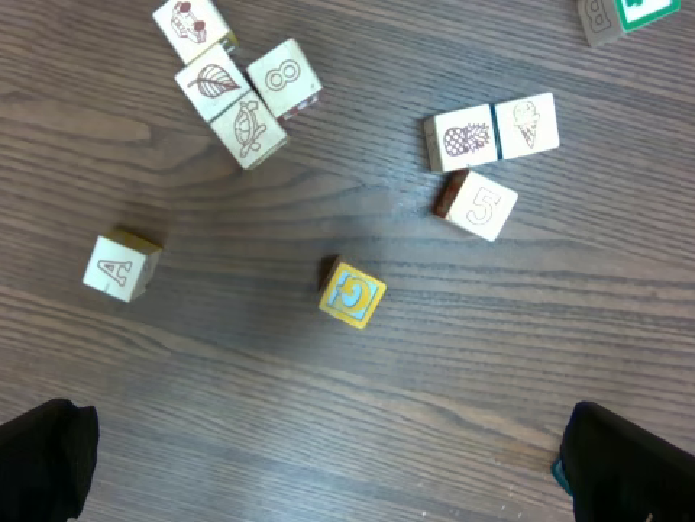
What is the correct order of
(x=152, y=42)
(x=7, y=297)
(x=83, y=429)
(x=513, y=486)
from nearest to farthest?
(x=83, y=429) < (x=152, y=42) < (x=7, y=297) < (x=513, y=486)

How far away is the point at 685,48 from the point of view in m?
0.282

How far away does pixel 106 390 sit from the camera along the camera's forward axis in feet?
0.988

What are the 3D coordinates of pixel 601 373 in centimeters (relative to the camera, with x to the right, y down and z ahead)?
(16.3, 7.2, 31.4)

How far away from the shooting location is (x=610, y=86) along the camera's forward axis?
0.283m

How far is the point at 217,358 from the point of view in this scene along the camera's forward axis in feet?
0.987

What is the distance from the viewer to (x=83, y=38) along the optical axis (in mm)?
264

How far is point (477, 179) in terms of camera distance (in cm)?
25.9

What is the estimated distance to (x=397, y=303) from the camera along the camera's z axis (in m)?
0.300

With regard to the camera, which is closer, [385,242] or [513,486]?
[385,242]

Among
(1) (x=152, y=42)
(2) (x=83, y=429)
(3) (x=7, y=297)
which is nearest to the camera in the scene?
(2) (x=83, y=429)

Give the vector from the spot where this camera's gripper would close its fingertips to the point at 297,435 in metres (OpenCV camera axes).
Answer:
(-0.026, 0.083, 0.218)

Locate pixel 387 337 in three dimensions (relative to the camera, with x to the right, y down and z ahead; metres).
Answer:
(0.025, 0.049, 0.304)

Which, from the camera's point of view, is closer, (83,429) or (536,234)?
(83,429)

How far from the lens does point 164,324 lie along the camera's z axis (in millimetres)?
295

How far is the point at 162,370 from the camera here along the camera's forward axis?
0.986ft

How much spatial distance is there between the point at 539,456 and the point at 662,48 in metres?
0.260

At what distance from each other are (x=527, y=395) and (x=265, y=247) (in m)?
0.195

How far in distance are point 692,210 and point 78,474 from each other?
13.48 inches

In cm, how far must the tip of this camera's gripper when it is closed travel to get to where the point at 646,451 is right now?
5.8

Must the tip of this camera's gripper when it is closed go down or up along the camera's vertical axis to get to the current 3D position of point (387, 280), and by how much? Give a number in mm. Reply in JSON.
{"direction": "up", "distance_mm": 22}

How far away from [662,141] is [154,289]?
1.053ft

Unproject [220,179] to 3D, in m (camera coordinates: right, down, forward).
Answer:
(-0.077, -0.050, 0.282)

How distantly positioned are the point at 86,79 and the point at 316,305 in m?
0.195

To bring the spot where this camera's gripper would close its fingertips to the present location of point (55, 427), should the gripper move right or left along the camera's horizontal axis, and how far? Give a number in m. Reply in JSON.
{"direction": "left", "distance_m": 0.044}

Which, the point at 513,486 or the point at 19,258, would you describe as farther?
the point at 513,486

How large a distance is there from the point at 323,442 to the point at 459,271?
144 mm
